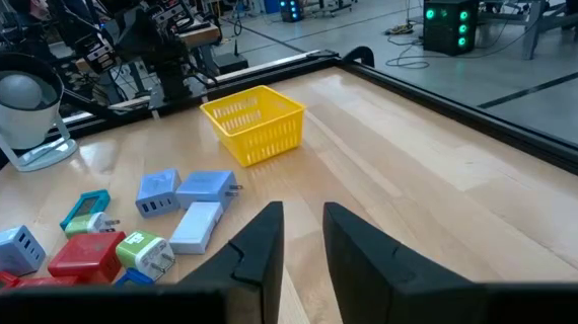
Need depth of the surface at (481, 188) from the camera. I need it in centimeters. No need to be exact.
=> About 32 cm.
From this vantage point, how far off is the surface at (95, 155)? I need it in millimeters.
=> About 560 mm.
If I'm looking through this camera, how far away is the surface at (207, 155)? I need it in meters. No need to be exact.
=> About 0.49 m.
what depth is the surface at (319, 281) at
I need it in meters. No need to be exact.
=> About 0.26 m.
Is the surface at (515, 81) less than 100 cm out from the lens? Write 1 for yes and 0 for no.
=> 0
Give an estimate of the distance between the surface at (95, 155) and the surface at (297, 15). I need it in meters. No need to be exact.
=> About 5.42 m.
